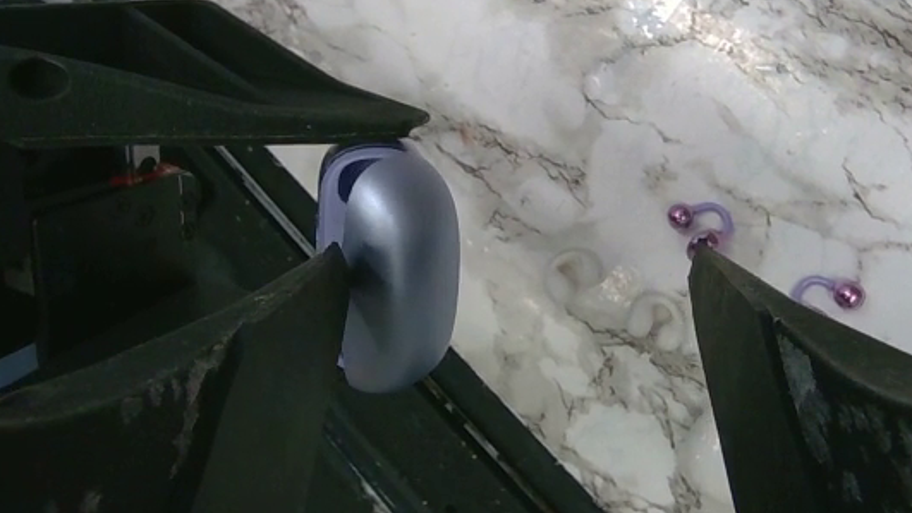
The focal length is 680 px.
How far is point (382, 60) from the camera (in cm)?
37.9
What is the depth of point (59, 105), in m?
0.133
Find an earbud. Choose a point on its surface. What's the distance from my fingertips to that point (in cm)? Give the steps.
Where the fingertips would meet: pixel (518, 266), depth ≈ 14.9 cm
Earbud: pixel (387, 203), depth ≈ 15.3 cm
Ahead = object depth - fingertip depth = 15.3 - 14.9 = 0.4 cm
Right of the fingertips ≈ -3.0 cm
Down from the fingertips ≈ -1.4 cm
Straight-line distance = √(ahead² + right² + down²) = √(0.4² + (-3.0)² + (-1.4)²) = 3.3 cm
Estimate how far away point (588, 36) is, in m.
0.336
